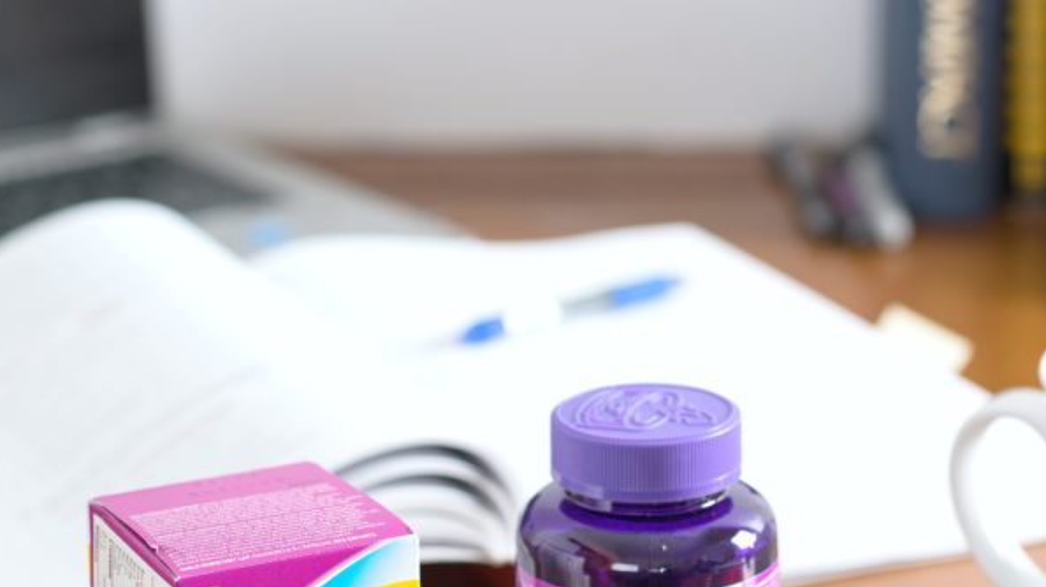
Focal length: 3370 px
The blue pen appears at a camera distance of 46 inches.
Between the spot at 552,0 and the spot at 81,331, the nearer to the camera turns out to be the spot at 81,331.
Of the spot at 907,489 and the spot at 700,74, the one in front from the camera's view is the spot at 907,489.
